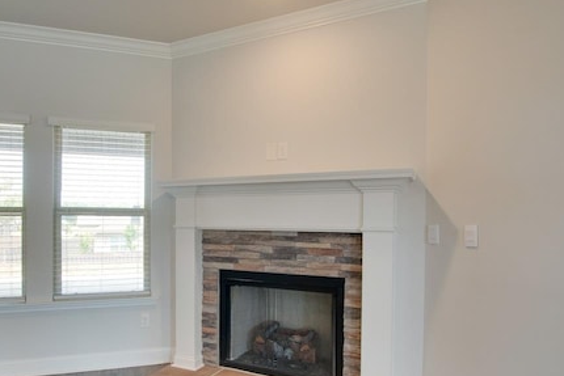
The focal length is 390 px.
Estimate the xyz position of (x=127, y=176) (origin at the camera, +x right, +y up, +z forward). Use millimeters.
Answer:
(-1278, 94, 3119)

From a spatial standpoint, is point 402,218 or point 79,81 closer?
point 402,218

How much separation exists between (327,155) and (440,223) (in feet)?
2.81

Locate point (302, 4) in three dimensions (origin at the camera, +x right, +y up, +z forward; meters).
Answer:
(0.12, 1.23, 2.78)

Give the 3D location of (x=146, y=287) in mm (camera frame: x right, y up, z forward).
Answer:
(-1140, -836, 3097)

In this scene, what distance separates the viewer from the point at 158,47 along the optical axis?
324cm

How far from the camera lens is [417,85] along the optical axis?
2619 millimetres

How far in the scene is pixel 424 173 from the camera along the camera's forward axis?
257cm

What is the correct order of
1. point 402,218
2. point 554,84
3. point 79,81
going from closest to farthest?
point 554,84
point 402,218
point 79,81

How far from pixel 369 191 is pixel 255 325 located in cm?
151

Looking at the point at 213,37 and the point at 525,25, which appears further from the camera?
the point at 213,37

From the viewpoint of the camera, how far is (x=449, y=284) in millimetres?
2334

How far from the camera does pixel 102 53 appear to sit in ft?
10.2

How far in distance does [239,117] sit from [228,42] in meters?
0.59

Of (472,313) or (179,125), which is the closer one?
(472,313)

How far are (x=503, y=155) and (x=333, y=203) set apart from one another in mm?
945

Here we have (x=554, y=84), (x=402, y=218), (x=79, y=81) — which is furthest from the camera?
(x=79, y=81)

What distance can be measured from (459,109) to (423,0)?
0.77m

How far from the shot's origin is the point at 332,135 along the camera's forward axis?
2.80 m

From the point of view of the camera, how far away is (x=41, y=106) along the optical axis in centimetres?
291

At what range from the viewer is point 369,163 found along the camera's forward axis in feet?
8.78

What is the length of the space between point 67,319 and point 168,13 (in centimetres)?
243

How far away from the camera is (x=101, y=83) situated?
309 cm
